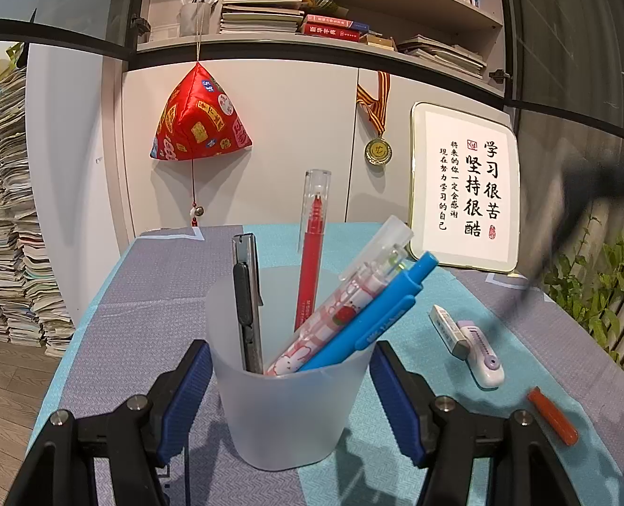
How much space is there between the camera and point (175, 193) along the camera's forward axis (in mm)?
581

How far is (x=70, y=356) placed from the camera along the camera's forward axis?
16.4cm

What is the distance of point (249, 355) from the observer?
0.115 metres

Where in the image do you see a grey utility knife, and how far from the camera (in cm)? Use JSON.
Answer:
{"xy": [246, 303], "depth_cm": 11.4}

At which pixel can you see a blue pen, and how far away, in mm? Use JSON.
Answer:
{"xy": [368, 322], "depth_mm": 95}

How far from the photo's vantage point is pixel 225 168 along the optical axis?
585 mm

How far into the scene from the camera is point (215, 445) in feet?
0.439

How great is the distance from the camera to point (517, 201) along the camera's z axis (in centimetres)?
36.2

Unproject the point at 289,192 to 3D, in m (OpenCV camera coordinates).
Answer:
(-0.050, -0.136, 0.642)

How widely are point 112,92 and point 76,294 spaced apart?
19.79 inches

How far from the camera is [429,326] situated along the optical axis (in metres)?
0.254

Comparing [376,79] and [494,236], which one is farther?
[376,79]

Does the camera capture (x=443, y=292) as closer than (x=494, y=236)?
Yes

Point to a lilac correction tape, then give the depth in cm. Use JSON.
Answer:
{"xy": [481, 353], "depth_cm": 20.1}

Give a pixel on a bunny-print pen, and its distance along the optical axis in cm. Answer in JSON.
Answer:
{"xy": [340, 303], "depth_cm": 10.0}

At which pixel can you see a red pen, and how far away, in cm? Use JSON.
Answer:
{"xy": [312, 252], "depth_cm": 13.4}

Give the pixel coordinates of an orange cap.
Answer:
[553,415]

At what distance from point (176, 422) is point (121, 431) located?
19mm

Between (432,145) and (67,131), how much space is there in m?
0.677

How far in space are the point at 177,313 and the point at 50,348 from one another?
93.9 centimetres

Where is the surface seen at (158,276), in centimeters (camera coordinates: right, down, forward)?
(-17.1, 2.4, 29.0)

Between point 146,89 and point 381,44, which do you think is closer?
point 146,89

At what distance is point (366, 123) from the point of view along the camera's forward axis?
60.4 centimetres
